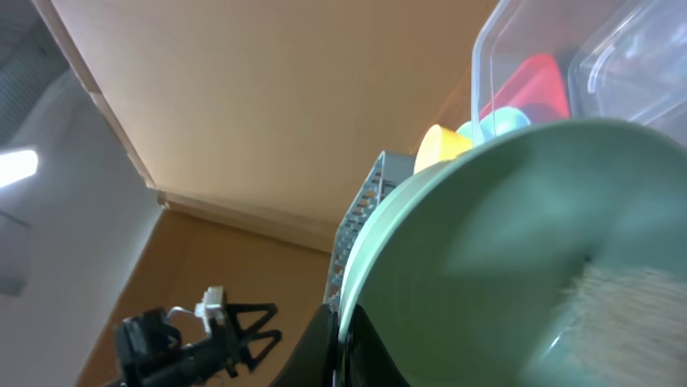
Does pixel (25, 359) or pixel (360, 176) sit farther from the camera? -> Pixel (25, 359).
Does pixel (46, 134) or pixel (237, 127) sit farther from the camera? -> Pixel (46, 134).
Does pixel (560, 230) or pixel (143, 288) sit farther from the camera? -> Pixel (143, 288).
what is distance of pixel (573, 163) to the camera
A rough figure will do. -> 11 cm.
